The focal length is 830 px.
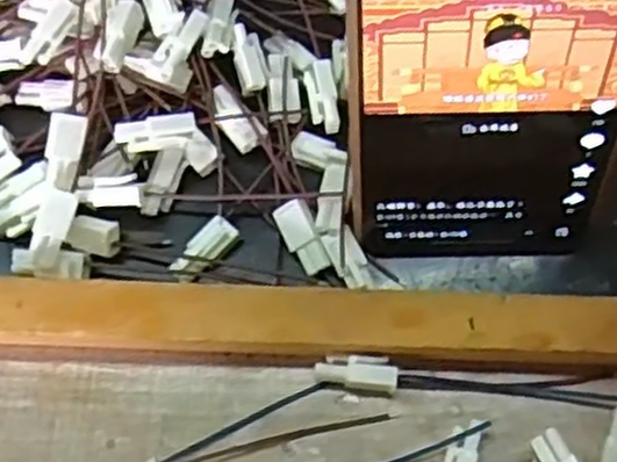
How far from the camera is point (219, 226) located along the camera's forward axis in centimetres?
28.5

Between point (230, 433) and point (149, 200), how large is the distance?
0.085m

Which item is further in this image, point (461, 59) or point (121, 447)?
point (121, 447)

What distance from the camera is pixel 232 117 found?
0.293 metres

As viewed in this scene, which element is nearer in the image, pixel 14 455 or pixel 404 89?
pixel 404 89

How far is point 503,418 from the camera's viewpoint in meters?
0.258

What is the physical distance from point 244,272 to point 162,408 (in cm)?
5.1

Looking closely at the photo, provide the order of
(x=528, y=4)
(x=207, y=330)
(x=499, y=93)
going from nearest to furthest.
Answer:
(x=528, y=4) < (x=499, y=93) < (x=207, y=330)

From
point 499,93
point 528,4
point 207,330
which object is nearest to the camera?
point 528,4

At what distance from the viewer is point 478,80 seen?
21.4cm

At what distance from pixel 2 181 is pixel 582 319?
20.2 cm

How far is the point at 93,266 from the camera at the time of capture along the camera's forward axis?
29.2 cm

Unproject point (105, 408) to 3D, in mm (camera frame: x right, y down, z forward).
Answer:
(-64, 56, 270)

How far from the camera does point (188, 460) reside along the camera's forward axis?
0.261 metres

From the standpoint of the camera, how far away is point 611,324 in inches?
9.73

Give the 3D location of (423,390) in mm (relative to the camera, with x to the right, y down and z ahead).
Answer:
(37, 51, 263)

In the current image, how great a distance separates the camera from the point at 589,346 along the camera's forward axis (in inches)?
9.64

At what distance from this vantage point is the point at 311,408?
0.866 ft

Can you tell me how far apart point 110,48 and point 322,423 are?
0.143 m

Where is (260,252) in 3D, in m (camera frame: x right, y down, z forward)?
(-0.016, 0.007, 0.291)

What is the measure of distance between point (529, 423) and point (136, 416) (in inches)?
4.84

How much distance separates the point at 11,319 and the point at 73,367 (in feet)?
0.087

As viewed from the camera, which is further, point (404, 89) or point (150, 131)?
point (150, 131)
